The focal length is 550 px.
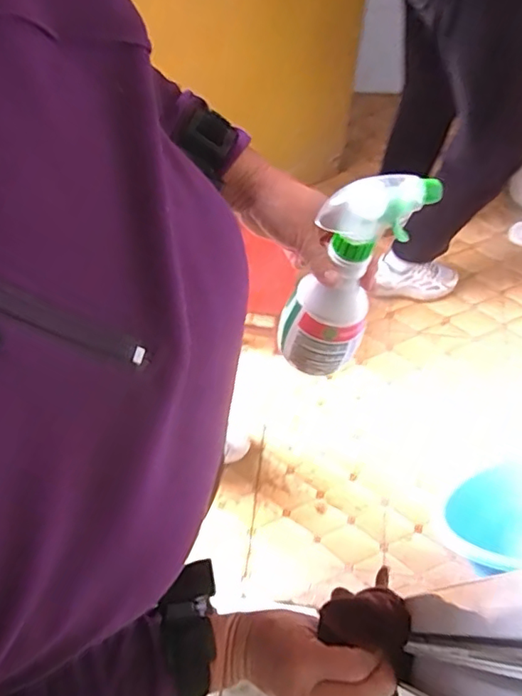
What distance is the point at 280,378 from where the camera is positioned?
1413 millimetres

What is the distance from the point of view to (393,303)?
1.53 metres

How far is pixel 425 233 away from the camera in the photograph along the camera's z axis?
129.7 cm

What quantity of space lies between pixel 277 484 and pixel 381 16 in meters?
1.35

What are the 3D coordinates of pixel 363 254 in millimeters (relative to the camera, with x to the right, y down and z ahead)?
(80, -73, 431)

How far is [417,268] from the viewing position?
141.7cm

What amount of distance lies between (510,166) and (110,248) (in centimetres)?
107.0

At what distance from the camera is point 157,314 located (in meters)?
0.24

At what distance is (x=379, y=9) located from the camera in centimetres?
158.0

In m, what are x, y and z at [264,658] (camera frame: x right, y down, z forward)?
(0.002, 0.218, 0.387)

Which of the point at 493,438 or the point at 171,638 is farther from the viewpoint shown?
the point at 493,438

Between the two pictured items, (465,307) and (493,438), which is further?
(465,307)

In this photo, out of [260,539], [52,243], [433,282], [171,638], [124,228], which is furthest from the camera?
[433,282]

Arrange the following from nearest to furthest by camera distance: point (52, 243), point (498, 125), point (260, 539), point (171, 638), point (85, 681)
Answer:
point (52, 243) → point (85, 681) → point (171, 638) → point (498, 125) → point (260, 539)

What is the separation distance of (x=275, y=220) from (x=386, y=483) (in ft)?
3.25

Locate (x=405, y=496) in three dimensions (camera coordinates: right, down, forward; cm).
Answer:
(33.6, 34.4, 127.9)

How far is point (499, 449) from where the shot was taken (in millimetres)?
1333

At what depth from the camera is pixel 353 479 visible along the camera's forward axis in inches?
51.21

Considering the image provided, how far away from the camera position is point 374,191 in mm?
402

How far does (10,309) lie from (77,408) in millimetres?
46

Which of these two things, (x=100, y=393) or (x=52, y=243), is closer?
(x=52, y=243)

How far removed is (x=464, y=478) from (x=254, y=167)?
108.3 centimetres

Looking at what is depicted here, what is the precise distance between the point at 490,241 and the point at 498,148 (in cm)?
57.7
